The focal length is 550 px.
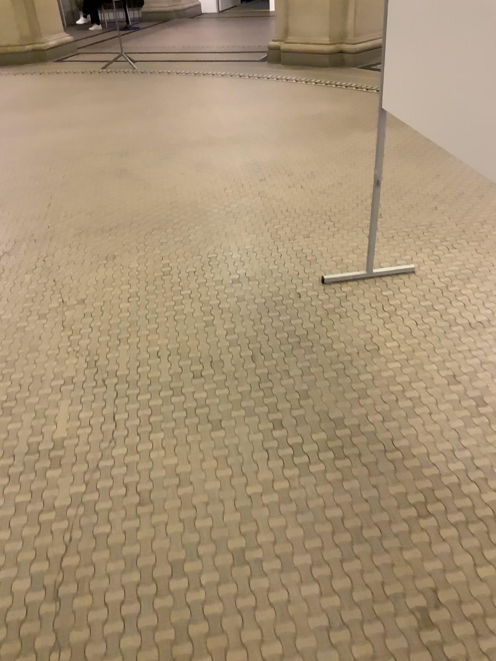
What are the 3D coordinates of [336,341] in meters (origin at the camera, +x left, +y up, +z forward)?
(-0.34, -0.07, 2.12)

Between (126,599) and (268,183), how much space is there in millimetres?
2741

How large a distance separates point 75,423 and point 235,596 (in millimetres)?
825

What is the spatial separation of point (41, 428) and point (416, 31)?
175cm

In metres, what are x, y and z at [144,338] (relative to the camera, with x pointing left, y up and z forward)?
(0.41, -0.06, 2.21)

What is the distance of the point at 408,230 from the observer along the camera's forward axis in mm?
2859

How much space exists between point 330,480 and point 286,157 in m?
2.86

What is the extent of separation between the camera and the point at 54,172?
3969 millimetres

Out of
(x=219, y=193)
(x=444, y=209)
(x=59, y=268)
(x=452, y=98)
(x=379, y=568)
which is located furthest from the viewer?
(x=219, y=193)

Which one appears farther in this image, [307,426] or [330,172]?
[330,172]

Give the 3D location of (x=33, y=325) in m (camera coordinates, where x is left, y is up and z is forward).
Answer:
(0.92, -0.01, 2.35)

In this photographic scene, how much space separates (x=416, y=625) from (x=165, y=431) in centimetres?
91

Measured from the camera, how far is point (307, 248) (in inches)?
109

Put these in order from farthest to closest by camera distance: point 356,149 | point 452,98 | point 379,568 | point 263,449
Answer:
point 356,149 > point 263,449 > point 452,98 > point 379,568

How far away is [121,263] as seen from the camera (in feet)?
9.02

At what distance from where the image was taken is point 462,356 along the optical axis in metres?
1.99

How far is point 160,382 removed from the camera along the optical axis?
1985 millimetres

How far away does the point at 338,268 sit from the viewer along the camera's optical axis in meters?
2.60

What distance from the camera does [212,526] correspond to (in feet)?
4.87

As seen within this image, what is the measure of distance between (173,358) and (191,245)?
0.95m

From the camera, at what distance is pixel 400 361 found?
200 centimetres

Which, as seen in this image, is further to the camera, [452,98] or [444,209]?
[444,209]
